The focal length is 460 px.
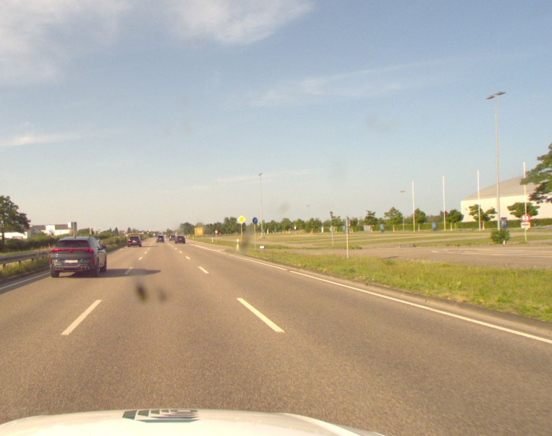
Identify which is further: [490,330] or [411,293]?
[411,293]

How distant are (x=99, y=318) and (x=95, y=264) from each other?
8.46m

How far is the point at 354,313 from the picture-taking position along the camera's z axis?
9398 millimetres

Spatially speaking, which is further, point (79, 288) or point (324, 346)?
point (79, 288)

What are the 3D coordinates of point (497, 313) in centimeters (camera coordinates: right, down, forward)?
(365, 168, 933)

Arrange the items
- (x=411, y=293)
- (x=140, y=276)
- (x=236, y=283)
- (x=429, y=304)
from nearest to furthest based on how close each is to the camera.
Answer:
(x=429, y=304) < (x=411, y=293) < (x=236, y=283) < (x=140, y=276)

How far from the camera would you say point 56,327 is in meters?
6.92

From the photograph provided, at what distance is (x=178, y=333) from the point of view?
691cm

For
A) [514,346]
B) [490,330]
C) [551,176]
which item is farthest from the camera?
[551,176]

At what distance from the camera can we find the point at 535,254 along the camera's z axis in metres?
28.0

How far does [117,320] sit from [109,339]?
1584 millimetres

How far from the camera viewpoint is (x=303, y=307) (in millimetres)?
9803

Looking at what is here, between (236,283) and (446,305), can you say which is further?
(236,283)

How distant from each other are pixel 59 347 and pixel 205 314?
3.39 meters

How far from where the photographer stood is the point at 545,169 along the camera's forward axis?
145 feet

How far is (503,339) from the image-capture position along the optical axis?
7.51 meters

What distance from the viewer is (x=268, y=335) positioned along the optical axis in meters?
6.96

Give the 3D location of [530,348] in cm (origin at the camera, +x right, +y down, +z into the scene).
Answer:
(313, 169, 703)

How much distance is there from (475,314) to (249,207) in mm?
29302

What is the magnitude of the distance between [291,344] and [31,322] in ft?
15.1

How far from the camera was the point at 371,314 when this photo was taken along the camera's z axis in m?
9.01

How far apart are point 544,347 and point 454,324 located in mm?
1583

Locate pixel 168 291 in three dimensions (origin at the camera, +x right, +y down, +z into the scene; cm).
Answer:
(-303, 200, 1232)
